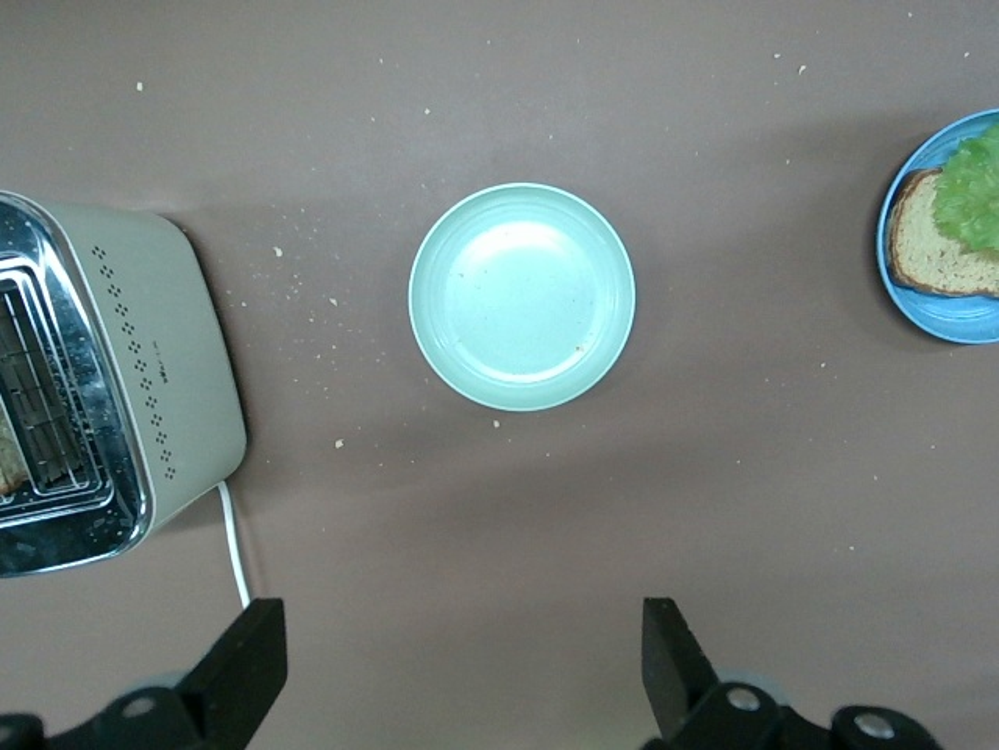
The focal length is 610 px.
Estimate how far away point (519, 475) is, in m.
0.59
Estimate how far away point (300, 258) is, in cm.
54.6
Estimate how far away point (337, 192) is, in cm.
53.5
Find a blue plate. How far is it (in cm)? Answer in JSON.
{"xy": [522, 282], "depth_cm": 54.5}
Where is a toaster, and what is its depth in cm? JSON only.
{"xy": [122, 428], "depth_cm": 39.3}
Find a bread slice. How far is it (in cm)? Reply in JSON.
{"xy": [927, 261], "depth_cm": 52.3}
